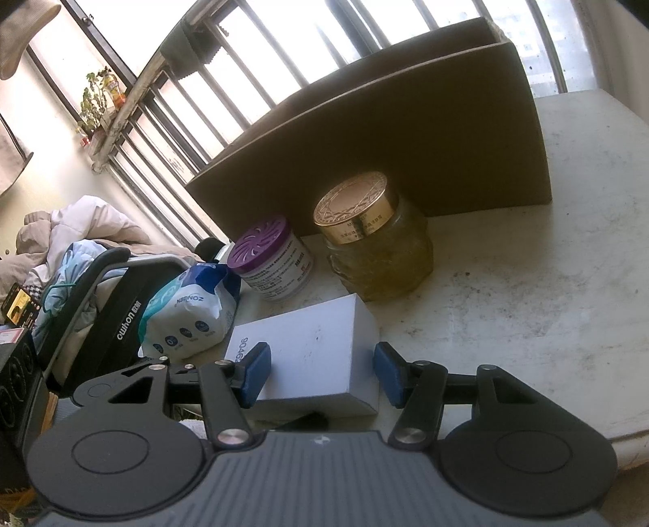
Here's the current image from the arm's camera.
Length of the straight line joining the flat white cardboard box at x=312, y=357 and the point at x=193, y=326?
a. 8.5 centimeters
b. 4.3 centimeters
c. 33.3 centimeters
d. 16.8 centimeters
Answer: d
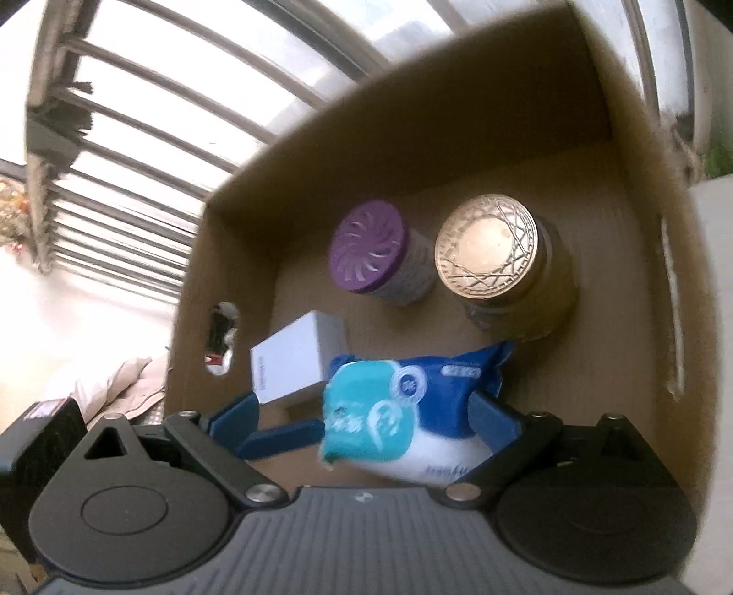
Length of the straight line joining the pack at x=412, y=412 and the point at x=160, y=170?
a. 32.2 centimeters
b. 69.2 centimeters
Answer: b
